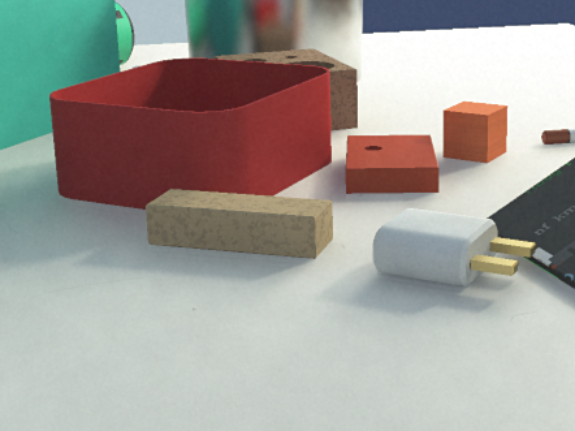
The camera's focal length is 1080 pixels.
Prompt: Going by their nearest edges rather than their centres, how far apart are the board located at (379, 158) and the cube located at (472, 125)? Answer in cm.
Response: 0.7 cm.

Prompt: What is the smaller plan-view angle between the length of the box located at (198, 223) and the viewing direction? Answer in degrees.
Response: 70 degrees.

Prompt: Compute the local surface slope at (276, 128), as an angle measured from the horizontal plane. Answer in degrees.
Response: 90 degrees.

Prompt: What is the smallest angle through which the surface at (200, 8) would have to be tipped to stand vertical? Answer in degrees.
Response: 1 degree.

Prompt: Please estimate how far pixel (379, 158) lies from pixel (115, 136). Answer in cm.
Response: 13.3 cm.

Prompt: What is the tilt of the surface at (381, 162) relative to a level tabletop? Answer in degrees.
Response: 1 degree.

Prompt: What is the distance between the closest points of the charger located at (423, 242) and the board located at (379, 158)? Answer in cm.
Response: 7.9 cm.

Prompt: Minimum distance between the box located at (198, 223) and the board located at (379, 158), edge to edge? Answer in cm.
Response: 6.8 cm.

